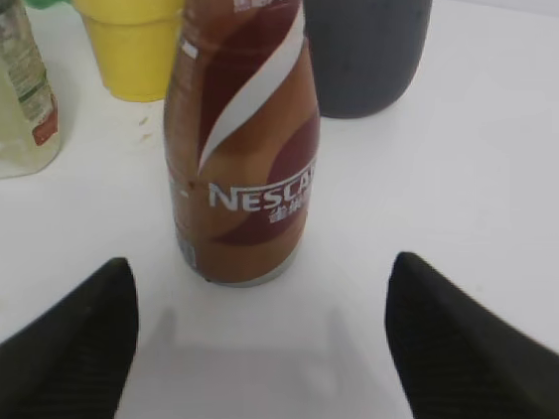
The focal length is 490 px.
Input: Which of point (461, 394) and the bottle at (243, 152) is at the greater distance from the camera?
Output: The bottle at (243, 152)
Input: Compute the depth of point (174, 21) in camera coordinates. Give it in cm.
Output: 24.9 centimeters
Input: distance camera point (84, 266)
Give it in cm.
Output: 20.7 centimeters
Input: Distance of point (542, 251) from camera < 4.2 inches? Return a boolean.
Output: False
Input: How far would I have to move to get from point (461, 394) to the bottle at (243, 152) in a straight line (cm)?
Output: 8.9 centimeters
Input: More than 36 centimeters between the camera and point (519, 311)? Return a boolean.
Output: False
